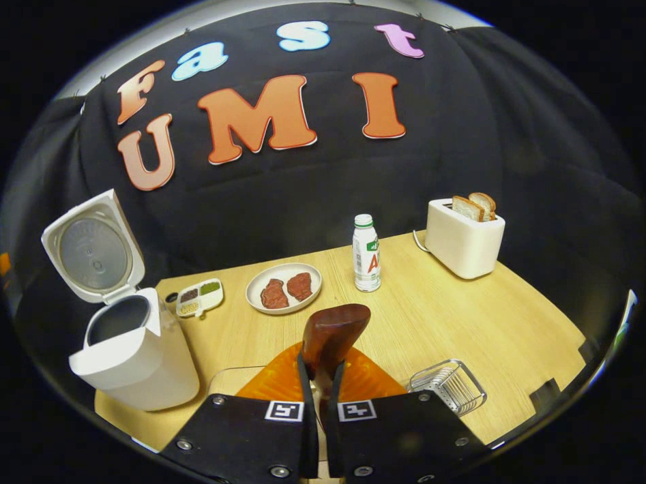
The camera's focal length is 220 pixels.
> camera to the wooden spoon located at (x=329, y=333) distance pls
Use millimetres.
About 88 mm
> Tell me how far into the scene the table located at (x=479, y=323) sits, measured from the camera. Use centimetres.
About 30.5 cm
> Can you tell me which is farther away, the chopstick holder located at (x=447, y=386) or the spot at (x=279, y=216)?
The spot at (x=279, y=216)
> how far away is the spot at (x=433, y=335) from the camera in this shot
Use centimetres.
About 31.9 cm
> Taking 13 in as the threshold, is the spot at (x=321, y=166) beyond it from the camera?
Yes
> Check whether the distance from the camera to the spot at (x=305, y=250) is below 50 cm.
No
